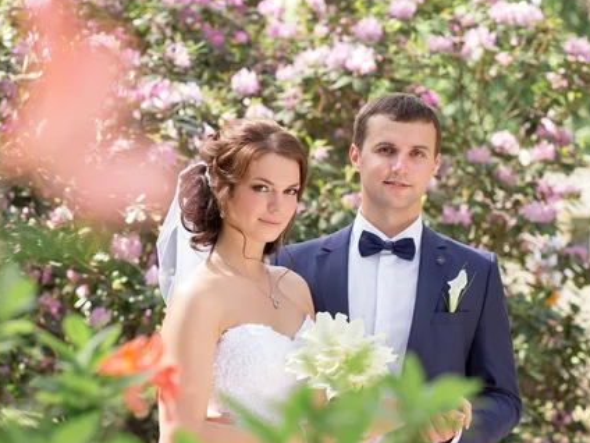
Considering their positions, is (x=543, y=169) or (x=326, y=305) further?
(x=543, y=169)

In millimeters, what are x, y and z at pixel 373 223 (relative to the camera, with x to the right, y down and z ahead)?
(239, 6, 3518)

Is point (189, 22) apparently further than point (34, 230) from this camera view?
Yes

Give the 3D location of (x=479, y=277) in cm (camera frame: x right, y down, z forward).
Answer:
(55, 17, 344)

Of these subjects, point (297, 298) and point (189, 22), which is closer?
point (297, 298)

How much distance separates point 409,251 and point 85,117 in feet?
5.82

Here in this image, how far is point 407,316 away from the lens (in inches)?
133

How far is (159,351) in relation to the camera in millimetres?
1158

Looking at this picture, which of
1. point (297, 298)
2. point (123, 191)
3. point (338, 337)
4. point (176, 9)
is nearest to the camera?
point (338, 337)

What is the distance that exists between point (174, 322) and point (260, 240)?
1.34 feet

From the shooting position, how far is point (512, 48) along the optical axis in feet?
21.0

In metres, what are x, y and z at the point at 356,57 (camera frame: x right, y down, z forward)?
(0.30, -0.80, 5.69)

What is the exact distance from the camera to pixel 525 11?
6.30 m

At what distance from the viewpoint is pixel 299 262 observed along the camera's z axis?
3494 millimetres

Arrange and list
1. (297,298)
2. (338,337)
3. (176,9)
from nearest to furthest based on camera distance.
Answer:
1. (338,337)
2. (297,298)
3. (176,9)

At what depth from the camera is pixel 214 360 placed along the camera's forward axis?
3.01 meters

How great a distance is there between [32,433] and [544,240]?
5.63 meters

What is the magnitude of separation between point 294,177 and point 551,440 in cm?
360

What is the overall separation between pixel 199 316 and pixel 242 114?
2859mm

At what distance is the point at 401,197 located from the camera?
335cm

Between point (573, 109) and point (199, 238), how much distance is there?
3.82 metres

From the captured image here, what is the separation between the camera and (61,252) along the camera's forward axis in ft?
3.63

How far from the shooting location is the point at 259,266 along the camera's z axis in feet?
10.8
